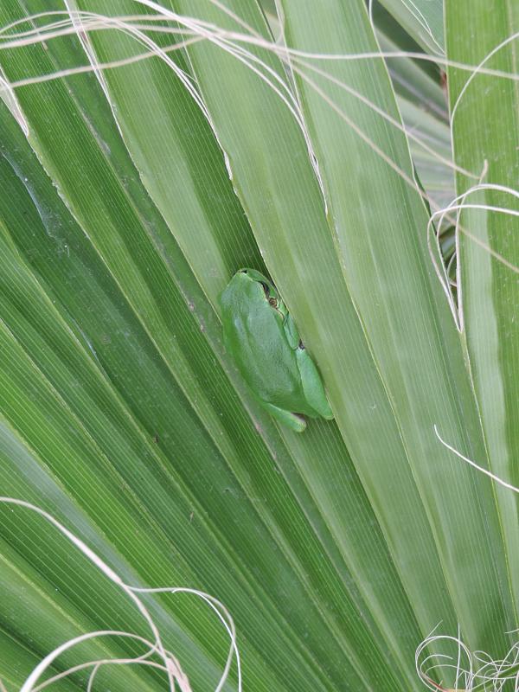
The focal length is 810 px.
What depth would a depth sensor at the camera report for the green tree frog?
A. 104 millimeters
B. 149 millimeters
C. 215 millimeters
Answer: C
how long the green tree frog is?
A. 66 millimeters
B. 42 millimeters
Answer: B
